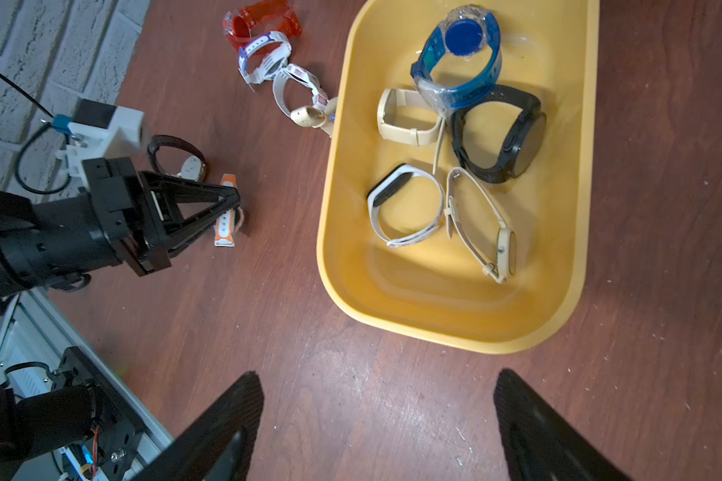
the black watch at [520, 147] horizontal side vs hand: right
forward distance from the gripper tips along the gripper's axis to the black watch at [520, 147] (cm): 12.4
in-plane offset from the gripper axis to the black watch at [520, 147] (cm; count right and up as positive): [9.0, 5.3]
